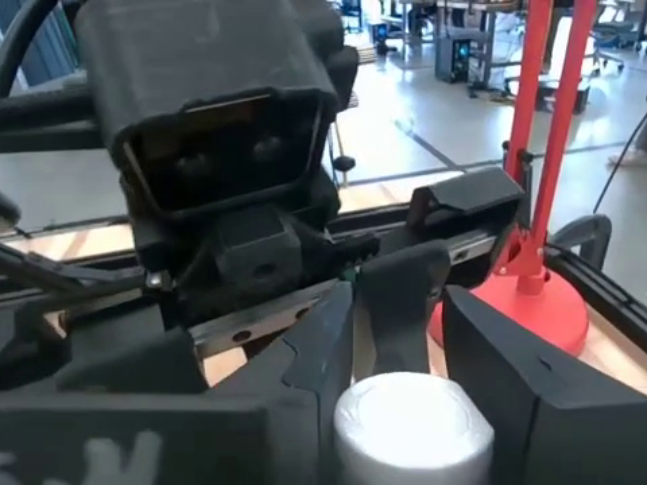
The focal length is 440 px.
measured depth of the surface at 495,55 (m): 4.418
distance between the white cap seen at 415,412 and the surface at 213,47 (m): 0.086
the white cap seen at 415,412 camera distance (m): 0.073
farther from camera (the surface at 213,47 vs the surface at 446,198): surface at 446,198
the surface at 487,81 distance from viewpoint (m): 4.388
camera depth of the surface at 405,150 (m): 3.194
